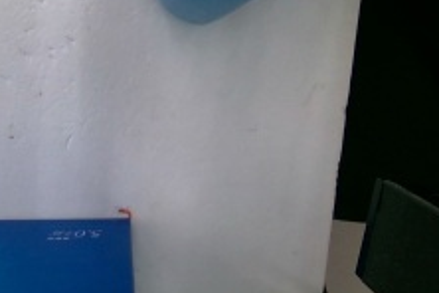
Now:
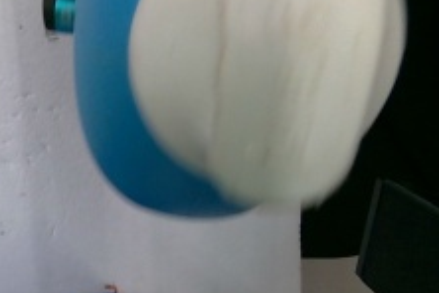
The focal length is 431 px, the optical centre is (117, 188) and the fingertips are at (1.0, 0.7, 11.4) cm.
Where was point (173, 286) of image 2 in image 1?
[191, 220]
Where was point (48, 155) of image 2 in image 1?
[73, 51]
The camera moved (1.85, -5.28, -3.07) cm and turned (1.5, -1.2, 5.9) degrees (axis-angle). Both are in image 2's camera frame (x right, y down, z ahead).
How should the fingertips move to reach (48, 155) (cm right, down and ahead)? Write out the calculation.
Match in image 1: (73, 51)
Lens distortion: small
With the camera's turn undone = (73, 51) rotated by (-1.5, 1.2, -5.9) degrees = (69, 68)
Disparity in y = 68 - 155 = -87 px
Pixels from centre = 68 - 188 = -120 px
Depth = (focal length * move down - pixels from centre * move ahead) / disparity = (431 * (-5.28) - (-120) * (-3.07)) / (-87) = (-2275.68 - 368.4) / (-87) = -2644.08 / (-87) = 30.4 cm
Right of the camera = (x - centre x) * depth / focal length = (48 - 117) * 30.4 / 431 = -4.9 cm
Down from the camera = (y - centre y) * depth / focal length = (155 - 188) * 30.4 / 431 = -2.3 cm
From the fingertips = (right, down, depth) - fingertips = (-4.9, -2.3, 30.4) - (1.0, 0.7, 11.4) = (-5.9, -3.0, 19.0) cm
Would closing now pinch that exact spot? no
